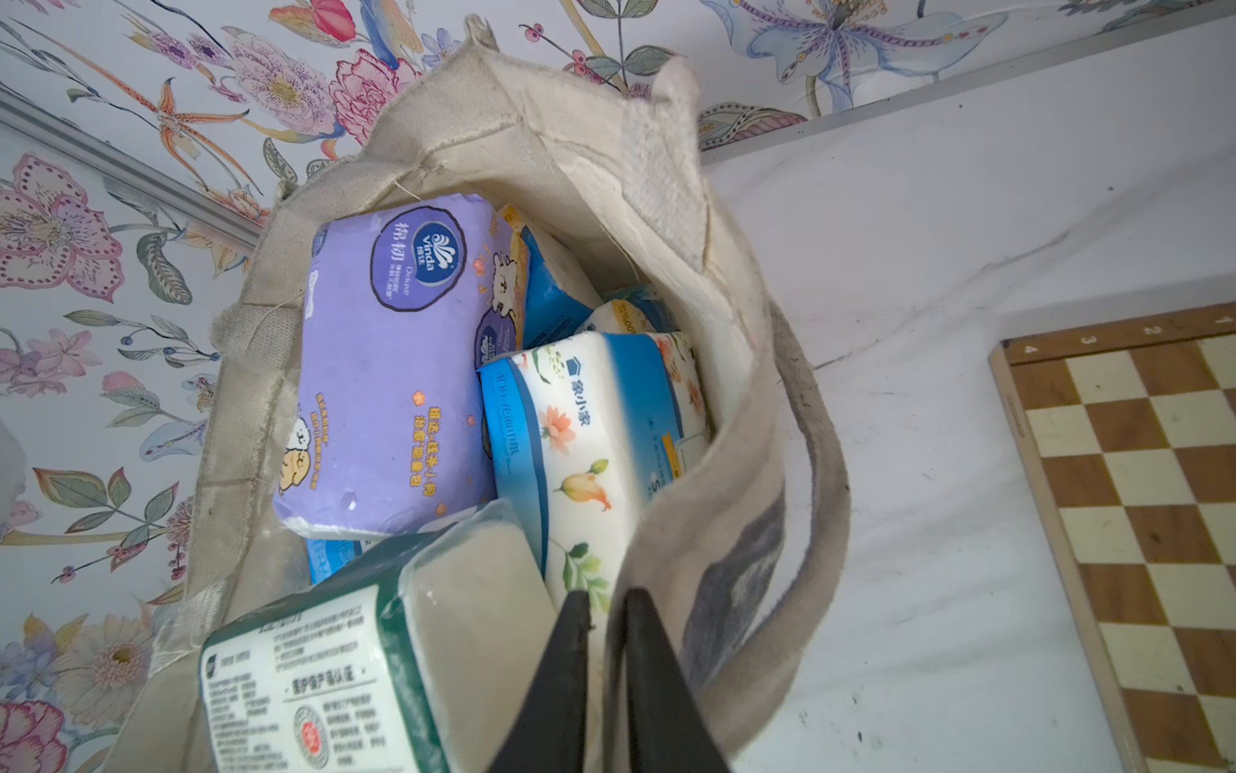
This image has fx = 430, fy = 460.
<question>What's the camera depth reading for the green-white pack @ (300,682)? (Unit: millimetres)</question>
<answer>133 mm.</answer>
<question>depth of the cream canvas bag @ (669,201)
(Unit: millimetres)</question>
<answer>133 mm.</answer>
<question>So how long's the lilac pack @ (389,375)? (Unit: millimetres)</question>
<answer>132 mm.</answer>
<question>What's farther from the viewpoint: the lilac pack @ (389,375) or the blue-white floral pack @ (589,429)?</question>
<answer>The lilac pack.</answer>
